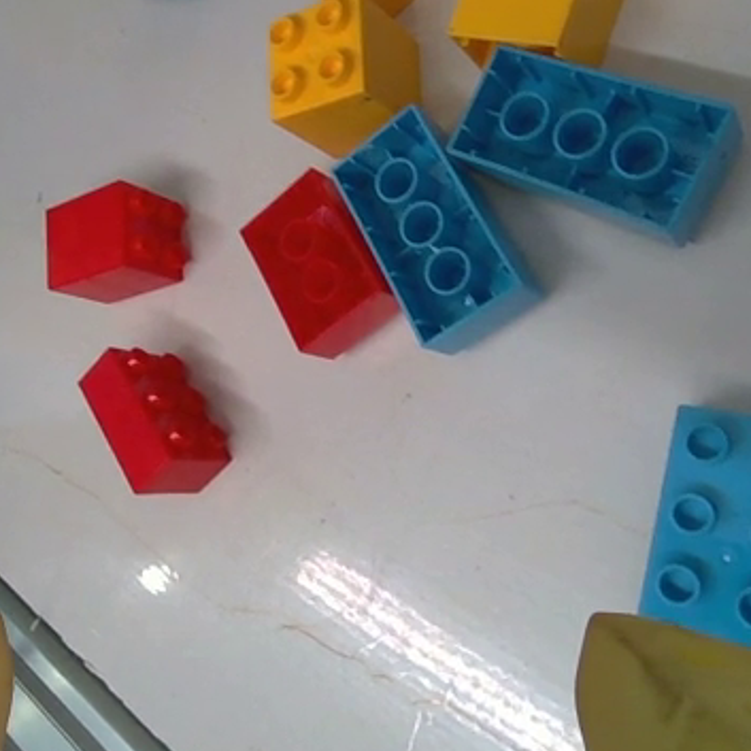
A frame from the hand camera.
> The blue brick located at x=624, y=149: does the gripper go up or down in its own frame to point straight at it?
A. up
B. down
A.
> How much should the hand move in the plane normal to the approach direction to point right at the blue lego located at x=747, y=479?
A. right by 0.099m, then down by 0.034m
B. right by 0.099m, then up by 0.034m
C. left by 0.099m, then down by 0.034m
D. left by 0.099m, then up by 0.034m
A.
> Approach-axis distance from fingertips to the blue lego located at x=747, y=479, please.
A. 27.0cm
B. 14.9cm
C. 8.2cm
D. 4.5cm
C.
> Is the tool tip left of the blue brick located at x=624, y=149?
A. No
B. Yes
B.
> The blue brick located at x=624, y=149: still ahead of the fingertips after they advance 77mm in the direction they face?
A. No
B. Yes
B.
